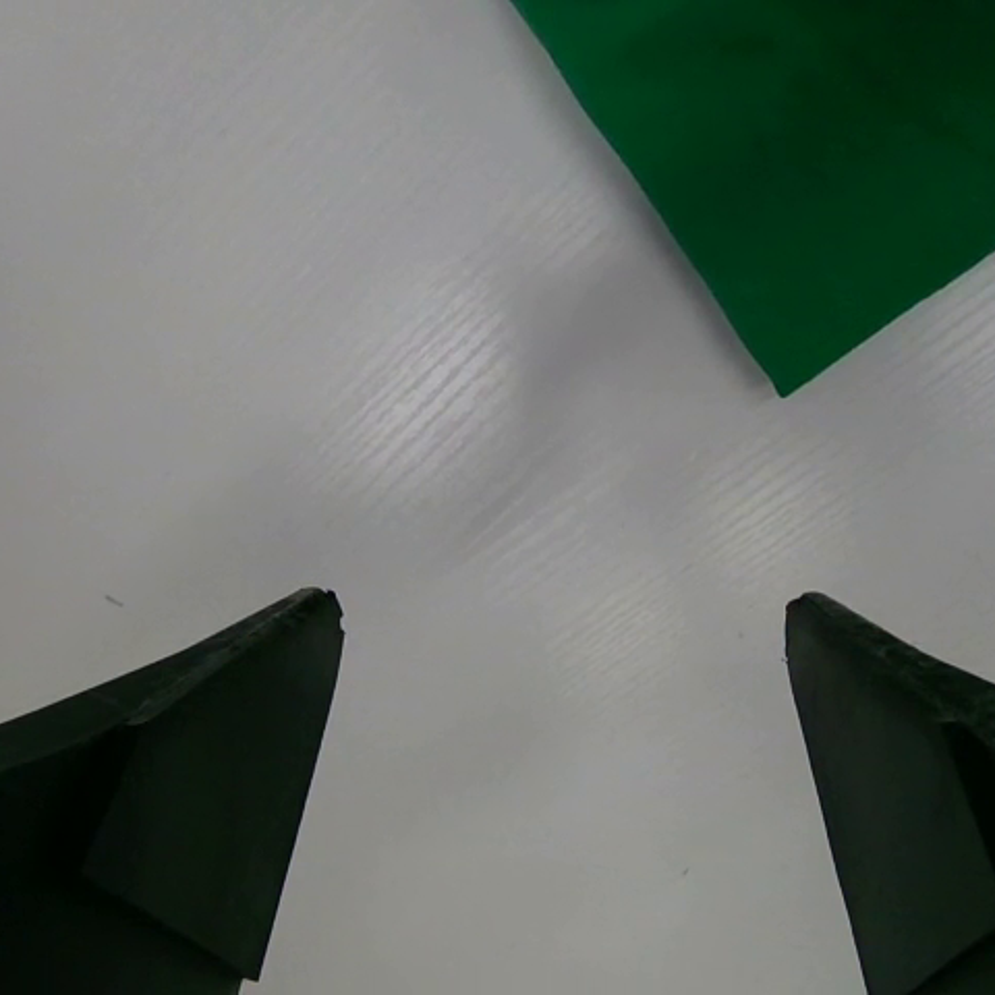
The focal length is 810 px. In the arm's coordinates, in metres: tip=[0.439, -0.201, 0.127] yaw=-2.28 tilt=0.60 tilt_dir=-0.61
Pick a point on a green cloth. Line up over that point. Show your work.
Green cloth: at (832, 154)
Where the gripper would land: (599, 459)
Offset right in the image: about 0.063 m
Offset up in the image: about 0.085 m
Image right, in the arm's axes = (cos(yaw), sin(yaw)) = (cos(-2.28), sin(-2.28)) = (-0.651, -0.759)
Image up, in the arm's axes = (-sin(yaw), cos(yaw)) = (0.759, -0.651)
Move = offset right * image right + offset up * image up = 0.063 * (-0.651, -0.759) + 0.085 * (0.759, -0.651) = (0.024, -0.103) m
New position = tip + move = (0.439, -0.201) + (0.024, -0.103) = (0.463, -0.304) m
Distance to move = sqrt(0.024^2 + (-0.103)^2) = 0.106 m
Lined up before the move (within 0.02 m)? 0.106 >= 0.02, so no
